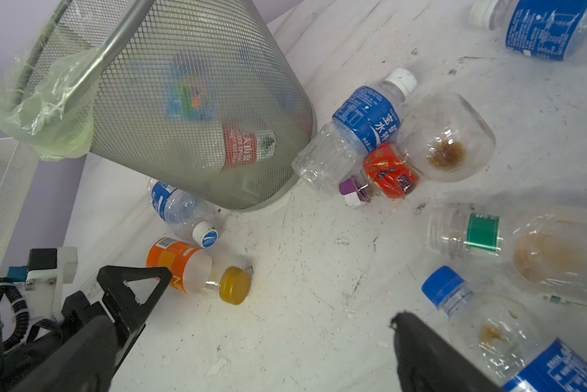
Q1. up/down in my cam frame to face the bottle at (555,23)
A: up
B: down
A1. A

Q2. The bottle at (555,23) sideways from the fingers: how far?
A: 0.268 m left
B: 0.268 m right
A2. B

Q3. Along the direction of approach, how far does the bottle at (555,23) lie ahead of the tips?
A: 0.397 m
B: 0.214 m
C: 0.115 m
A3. B

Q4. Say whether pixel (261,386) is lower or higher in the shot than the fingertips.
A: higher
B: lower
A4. B

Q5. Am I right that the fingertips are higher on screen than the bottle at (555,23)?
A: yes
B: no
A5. B

